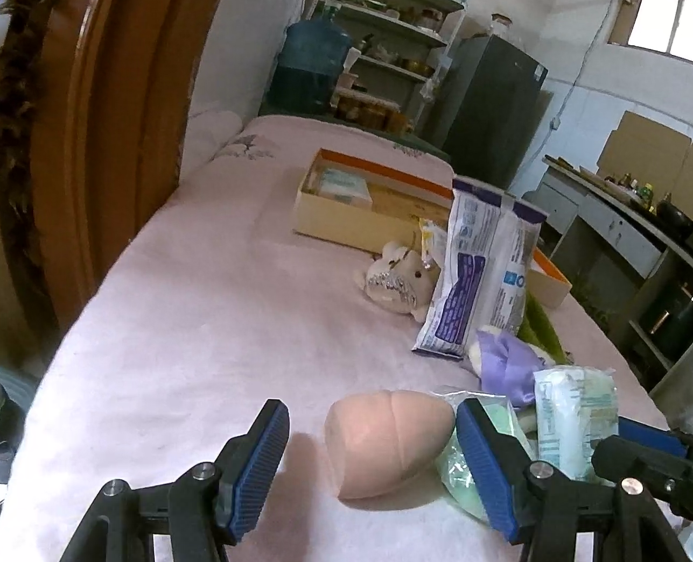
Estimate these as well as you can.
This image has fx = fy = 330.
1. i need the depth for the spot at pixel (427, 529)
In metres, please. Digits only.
0.101
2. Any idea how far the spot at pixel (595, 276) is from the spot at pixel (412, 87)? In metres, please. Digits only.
1.889
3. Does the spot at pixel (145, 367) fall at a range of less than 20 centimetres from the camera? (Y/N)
Y
